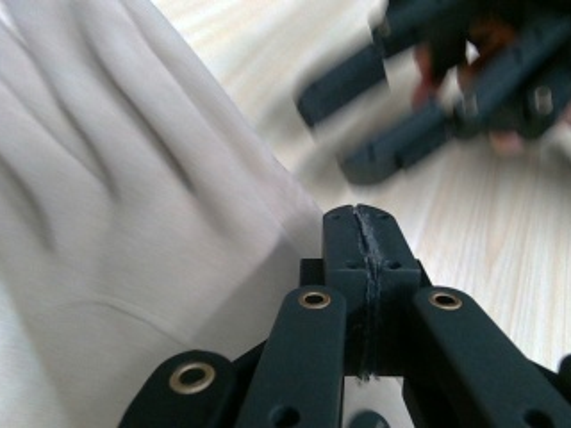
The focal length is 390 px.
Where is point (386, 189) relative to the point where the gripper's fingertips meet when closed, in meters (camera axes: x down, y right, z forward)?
(-0.018, 0.029, 0.077)

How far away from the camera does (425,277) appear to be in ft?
0.272

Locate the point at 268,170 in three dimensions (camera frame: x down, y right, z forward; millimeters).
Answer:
(-18, -7, 162)

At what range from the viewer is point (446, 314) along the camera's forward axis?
0.214 ft

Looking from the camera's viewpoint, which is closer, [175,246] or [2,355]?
[2,355]

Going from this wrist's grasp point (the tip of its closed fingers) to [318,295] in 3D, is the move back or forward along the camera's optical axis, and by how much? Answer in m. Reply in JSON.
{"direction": "back", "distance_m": 0.038}

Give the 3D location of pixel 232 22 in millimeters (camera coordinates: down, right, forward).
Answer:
(-107, -29, 218)

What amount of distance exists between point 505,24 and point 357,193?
0.318ft

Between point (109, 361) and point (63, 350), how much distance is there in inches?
0.50

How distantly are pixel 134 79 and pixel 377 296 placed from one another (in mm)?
141

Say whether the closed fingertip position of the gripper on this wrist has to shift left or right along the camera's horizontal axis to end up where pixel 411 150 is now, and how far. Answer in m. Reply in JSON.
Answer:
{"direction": "right", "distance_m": 0.025}

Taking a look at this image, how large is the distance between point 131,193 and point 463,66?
158mm

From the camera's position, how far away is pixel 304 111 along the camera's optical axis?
0.158m

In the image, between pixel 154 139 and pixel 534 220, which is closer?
pixel 154 139

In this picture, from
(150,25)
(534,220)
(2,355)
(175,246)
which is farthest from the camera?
(534,220)

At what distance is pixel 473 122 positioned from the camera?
12.6cm

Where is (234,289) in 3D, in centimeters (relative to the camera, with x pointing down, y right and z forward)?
(2.7, -1.8, 13.8)

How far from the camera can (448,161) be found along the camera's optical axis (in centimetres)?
21.4

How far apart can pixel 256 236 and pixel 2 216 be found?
0.261 ft

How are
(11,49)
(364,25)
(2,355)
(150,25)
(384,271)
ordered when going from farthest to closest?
1. (364,25)
2. (150,25)
3. (11,49)
4. (2,355)
5. (384,271)

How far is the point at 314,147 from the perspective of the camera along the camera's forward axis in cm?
18.8

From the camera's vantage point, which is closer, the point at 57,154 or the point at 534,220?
the point at 57,154

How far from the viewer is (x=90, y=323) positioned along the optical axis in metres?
0.120

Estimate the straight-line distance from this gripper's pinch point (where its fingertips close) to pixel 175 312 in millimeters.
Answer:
64

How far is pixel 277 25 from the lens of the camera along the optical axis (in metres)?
0.231

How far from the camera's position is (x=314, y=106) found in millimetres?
156
